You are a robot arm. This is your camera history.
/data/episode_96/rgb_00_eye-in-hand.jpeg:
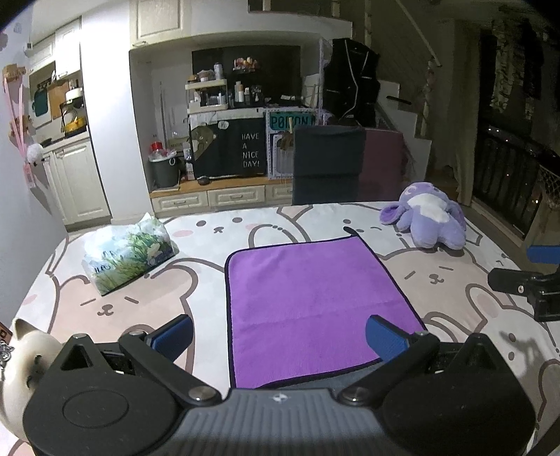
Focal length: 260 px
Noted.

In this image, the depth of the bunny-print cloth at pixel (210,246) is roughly 0.535 metres.
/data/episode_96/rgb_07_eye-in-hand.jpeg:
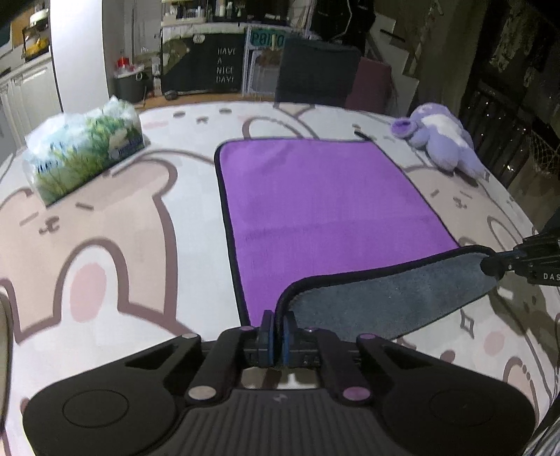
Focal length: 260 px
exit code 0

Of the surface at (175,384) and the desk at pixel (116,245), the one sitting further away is the desk at pixel (116,245).
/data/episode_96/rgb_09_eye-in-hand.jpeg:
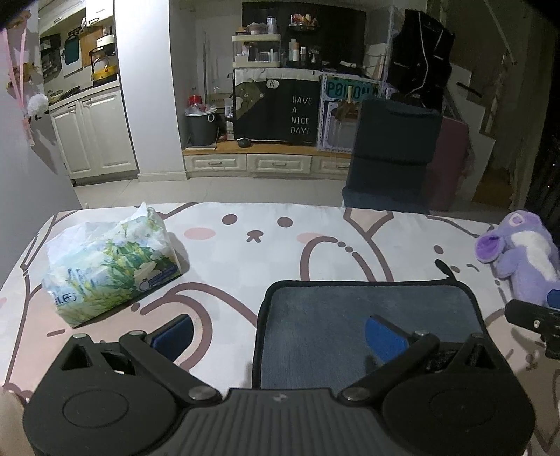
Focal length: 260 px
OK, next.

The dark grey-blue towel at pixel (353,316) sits 0.282 metres from the camera.
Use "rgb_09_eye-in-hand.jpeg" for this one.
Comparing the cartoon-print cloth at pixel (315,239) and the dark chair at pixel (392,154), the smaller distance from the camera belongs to the cartoon-print cloth.
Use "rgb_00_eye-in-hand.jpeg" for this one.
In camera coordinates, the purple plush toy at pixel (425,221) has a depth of 0.509 metres.
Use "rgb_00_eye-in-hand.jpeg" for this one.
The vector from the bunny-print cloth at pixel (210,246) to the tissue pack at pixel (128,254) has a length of 0.176 metres.
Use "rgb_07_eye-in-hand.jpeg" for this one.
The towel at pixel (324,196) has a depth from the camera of 0.306 metres.
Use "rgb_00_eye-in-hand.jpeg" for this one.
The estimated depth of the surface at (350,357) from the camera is 0.326 metres.
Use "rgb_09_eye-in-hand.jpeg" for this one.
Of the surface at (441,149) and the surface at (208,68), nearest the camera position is the surface at (441,149).
